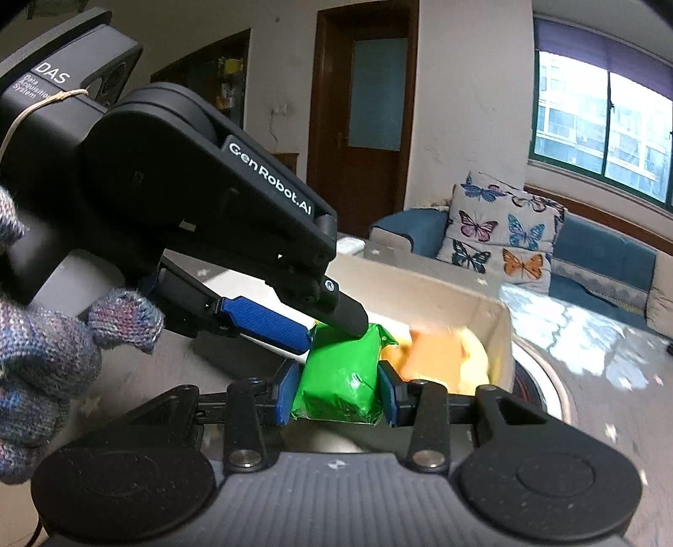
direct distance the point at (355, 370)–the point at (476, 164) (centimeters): 201.0
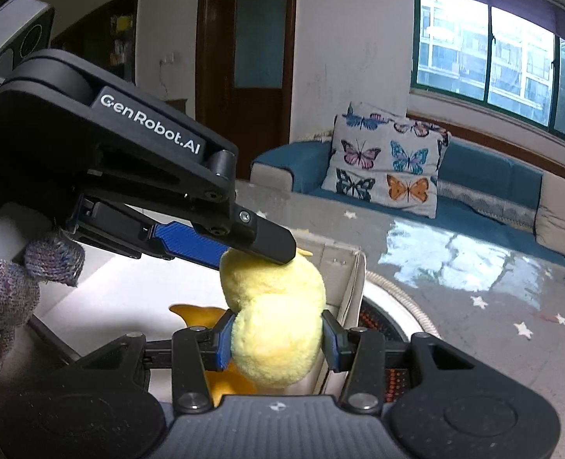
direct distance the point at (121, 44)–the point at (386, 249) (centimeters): 344.5
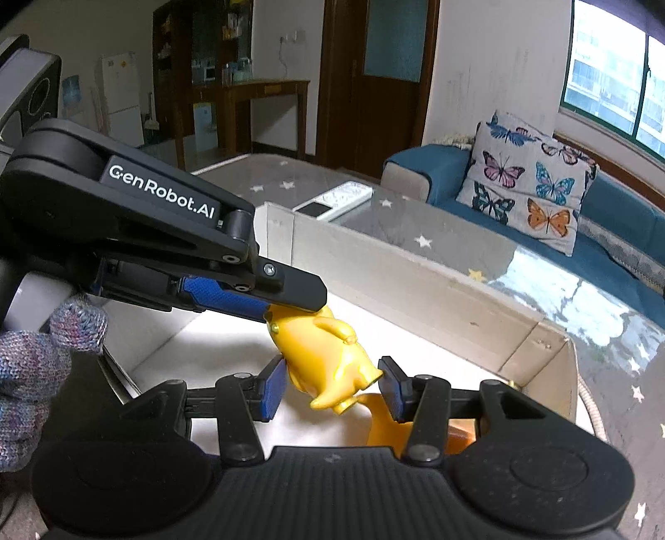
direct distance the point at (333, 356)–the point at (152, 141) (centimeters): 443.5
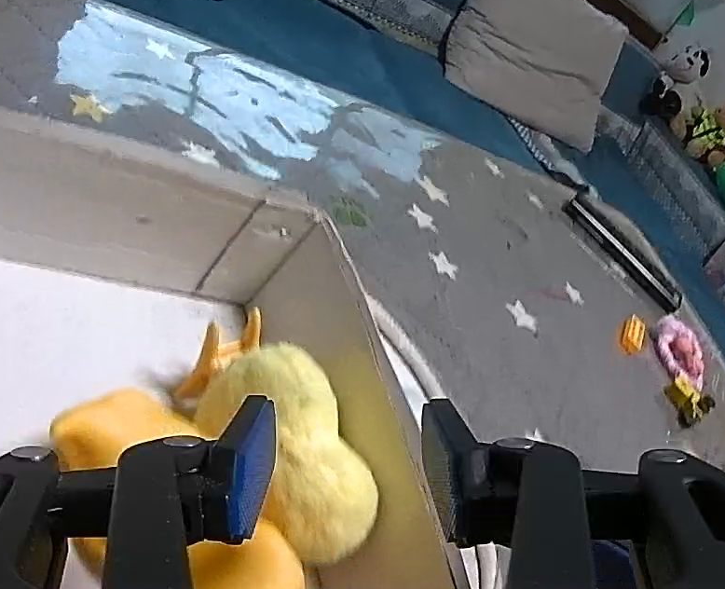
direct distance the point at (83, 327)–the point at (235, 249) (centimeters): 7.5
